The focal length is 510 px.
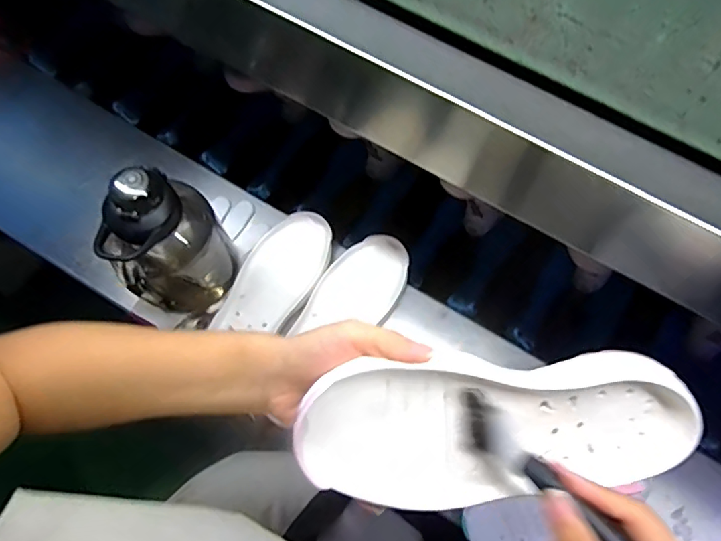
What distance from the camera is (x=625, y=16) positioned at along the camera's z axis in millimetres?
349

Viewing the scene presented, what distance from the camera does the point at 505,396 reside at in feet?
1.055

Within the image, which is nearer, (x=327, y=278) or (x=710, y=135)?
(x=710, y=135)

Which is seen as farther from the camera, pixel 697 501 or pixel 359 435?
pixel 697 501

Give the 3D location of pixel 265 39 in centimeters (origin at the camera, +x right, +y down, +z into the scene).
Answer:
(-9.8, -24.2, 54.8)

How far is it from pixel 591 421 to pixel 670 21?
0.942 feet

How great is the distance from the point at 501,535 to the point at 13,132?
2.594 ft

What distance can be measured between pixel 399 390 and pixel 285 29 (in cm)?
40.3

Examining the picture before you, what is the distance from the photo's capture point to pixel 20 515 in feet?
0.776

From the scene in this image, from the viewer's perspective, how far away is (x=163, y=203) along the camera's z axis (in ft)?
1.715

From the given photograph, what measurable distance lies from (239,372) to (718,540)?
0.615m

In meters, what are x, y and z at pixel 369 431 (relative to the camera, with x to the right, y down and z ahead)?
(0.006, 0.102, 0.326)

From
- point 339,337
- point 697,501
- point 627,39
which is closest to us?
point 339,337

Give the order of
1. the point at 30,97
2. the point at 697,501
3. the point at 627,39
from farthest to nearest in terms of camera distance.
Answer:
the point at 30,97, the point at 697,501, the point at 627,39

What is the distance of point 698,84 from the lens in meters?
0.330

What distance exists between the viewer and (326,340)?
31.1 centimetres

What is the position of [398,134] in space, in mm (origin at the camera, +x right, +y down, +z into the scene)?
(53, -184, 697)

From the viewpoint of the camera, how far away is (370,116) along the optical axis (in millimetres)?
686

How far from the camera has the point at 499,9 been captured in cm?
35.7

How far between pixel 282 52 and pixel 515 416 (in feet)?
1.478

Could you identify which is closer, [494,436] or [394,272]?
[494,436]

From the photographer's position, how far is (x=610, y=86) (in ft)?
1.090

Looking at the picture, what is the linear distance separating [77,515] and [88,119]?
65.7cm
